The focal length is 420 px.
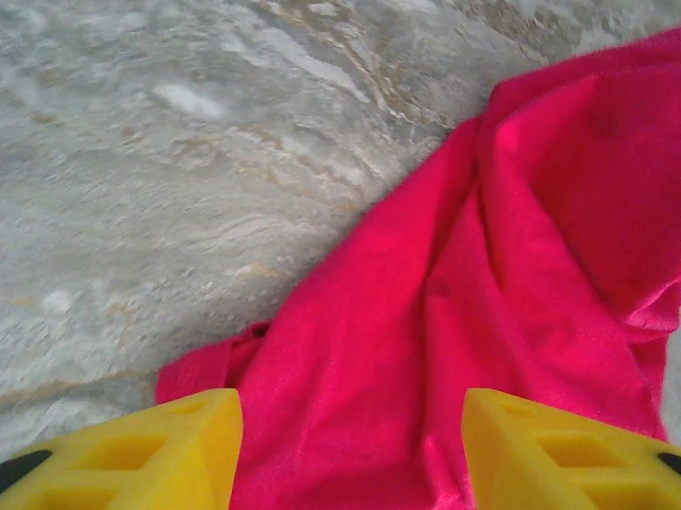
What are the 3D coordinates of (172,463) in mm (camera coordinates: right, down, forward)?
(-26, 31, 62)

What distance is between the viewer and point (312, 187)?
0.769ft

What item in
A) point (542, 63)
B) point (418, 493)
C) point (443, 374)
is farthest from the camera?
point (542, 63)

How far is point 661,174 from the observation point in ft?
0.667

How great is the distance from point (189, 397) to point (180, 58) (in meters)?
0.185

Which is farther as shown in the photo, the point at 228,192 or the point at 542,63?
the point at 542,63

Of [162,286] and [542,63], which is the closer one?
[162,286]

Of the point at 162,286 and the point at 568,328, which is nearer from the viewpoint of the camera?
the point at 162,286

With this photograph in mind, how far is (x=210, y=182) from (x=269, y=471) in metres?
0.144

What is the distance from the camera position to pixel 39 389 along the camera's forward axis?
18.1cm

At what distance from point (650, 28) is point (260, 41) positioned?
1.149ft

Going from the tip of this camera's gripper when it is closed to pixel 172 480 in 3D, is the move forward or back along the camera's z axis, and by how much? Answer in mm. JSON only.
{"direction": "back", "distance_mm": 32}

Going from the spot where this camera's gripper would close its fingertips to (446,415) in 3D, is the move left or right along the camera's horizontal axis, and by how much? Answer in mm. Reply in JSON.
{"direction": "right", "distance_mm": 50}

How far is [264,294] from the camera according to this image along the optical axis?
0.727 ft

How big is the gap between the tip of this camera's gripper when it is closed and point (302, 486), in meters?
0.133

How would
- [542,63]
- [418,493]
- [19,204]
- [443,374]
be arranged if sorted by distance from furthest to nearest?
[542,63]
[443,374]
[418,493]
[19,204]

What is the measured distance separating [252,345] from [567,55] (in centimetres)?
31.8

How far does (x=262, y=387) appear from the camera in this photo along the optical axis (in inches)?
7.54

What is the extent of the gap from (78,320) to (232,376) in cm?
7.5

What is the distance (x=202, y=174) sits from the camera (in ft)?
0.694

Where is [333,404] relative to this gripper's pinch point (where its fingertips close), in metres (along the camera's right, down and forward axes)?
(-0.008, 0.041, 0.121)

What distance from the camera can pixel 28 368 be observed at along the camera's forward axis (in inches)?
7.09

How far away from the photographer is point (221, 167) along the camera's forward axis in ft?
0.706

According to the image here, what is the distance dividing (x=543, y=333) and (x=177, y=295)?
0.199 metres

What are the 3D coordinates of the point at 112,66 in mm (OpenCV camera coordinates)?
(-111, -90, 196)

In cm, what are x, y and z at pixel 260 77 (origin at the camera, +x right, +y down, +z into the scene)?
(-4.6, -9.7, 22.4)

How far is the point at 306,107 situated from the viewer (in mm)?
234
